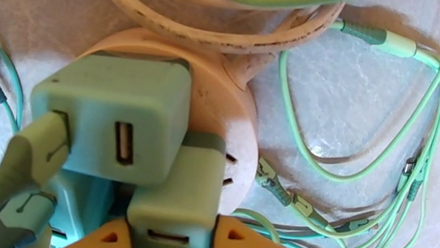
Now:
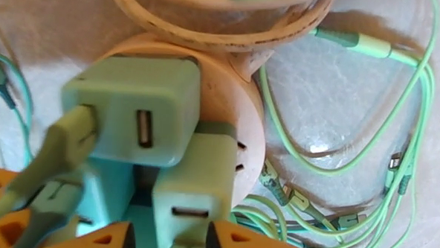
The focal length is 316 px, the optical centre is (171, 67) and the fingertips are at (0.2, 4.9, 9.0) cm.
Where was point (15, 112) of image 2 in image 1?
[5, 107]
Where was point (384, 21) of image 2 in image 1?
[408, 20]
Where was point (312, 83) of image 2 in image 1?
[333, 83]
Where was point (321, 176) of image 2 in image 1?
[331, 181]
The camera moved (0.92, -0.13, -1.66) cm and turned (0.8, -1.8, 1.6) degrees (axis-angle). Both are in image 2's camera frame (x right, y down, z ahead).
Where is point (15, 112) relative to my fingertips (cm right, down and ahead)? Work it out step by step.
Same point in image 1: (5, 107)
Lens distortion: small
Corrected for the turn = (5, 107) rotated by (-0.8, 1.8, -1.6) degrees = (18, 115)
Disparity in x = 18 − 15 = 3 px, too small to triangulate
Depth by eye ≈ 18.4 cm
Right of the camera ≈ -10.1 cm
Down from the camera ≈ 3.0 cm
From the fingertips = (right, down, depth) − fingertips = (-10.1, 3.0, 18.4) − (0.2, 4.9, 9.0) = (-10.3, -1.9, 9.4) cm
Between the fingers? no
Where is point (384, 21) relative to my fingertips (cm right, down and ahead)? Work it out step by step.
Same point in image 1: (408, 20)
Lens distortion: too large to triangulate
Depth by eye ≈ 12.8 cm
Right of the camera ≈ 10.7 cm
Down from the camera ≈ -2.3 cm
From the fingertips = (right, down, depth) − fingertips = (10.7, -2.3, 12.8) − (0.2, 4.9, 9.0) = (10.5, -7.2, 3.8) cm
Between the fingers? no
